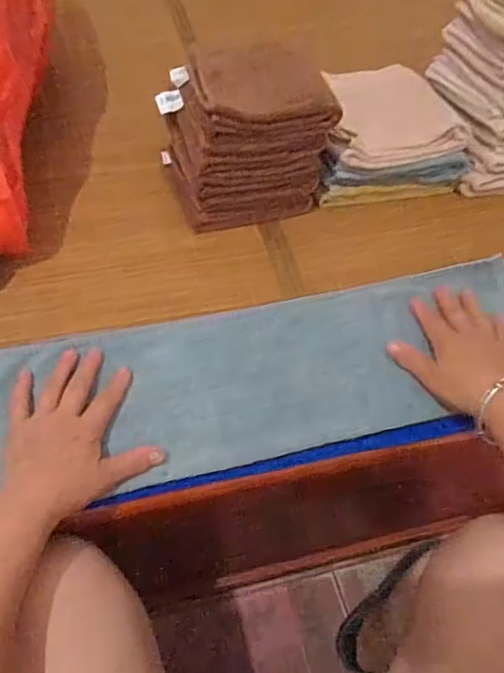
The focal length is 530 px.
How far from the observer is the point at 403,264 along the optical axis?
64.3 cm

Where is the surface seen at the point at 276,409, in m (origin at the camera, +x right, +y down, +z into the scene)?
(0.023, 0.070, 0.497)

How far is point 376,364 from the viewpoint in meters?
0.532

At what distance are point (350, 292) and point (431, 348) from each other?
4.15 inches

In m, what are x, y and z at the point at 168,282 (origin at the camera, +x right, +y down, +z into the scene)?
(-0.092, -0.056, 0.586)

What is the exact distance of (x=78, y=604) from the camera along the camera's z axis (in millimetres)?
397

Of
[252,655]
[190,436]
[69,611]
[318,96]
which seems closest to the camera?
[69,611]

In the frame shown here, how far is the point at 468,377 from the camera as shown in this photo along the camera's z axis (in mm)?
503

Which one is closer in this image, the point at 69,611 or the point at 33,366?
the point at 69,611

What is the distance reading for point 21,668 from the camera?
1.127 feet

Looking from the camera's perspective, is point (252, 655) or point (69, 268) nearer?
point (69, 268)

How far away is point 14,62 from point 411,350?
47.7cm

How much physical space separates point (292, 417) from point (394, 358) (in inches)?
4.78

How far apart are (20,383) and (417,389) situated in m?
0.367

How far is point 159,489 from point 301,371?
17.7 cm

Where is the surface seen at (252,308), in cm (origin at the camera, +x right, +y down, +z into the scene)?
(0.0, -2.7, 57.1)

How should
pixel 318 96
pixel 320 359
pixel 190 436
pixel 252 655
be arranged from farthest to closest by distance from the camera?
pixel 252 655 > pixel 318 96 > pixel 320 359 > pixel 190 436

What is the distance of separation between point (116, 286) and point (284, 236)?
0.646ft

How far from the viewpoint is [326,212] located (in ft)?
2.140

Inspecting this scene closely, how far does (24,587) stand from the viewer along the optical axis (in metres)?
0.356

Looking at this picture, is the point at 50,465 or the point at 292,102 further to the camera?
the point at 292,102

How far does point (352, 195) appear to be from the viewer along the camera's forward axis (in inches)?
26.23

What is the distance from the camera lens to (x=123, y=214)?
2.069ft
